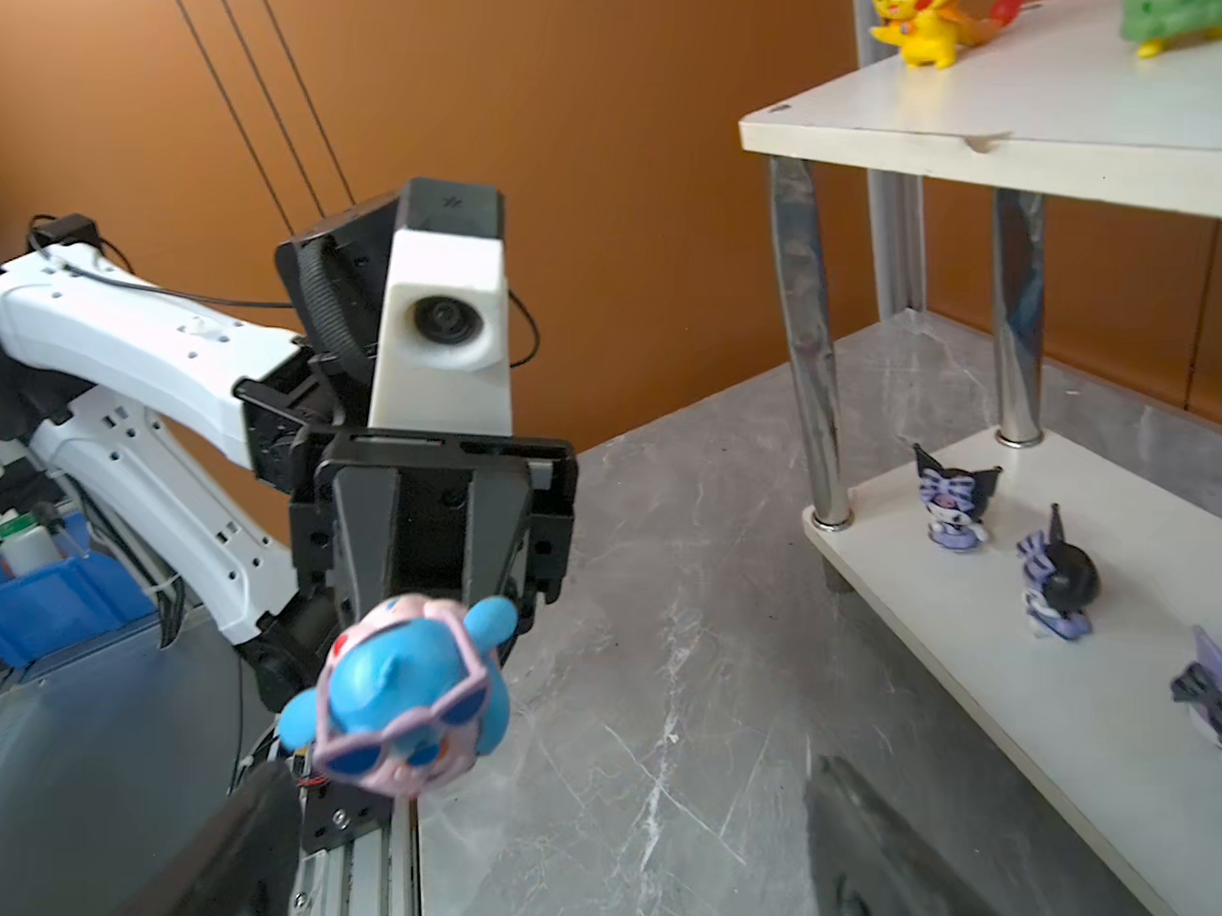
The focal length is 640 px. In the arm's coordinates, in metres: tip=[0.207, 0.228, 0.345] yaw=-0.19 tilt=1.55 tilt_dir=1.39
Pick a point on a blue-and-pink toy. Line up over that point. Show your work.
Blue-and-pink toy: pixel (403, 714)
Where the gripper would land: below the picture
Gap right in the picture ≈ -0.024 m
Gap up in the picture ≈ 0.016 m
Picture right, in the arm's axes = (cos(yaw), sin(yaw)) = (cos(-0.19), sin(-0.19)) = (0.982, -0.189)
Picture up, in the arm's axes = (-sin(yaw), cos(yaw)) = (0.189, 0.982)
Move = gap right * picture right + gap up * picture up = -0.024 * (0.982, -0.189) + 0.016 * (0.189, 0.982) = (-0.021, 0.020) m
Target = tip + move = (0.207, 0.228) + (-0.021, 0.020) = (0.186, 0.248) m
Length of the move = sqrt((-0.021)^2 + 0.020^2) = 0.029 m
Lined up before the move (within 0.02 m)? 0.029 >= 0.02, so no
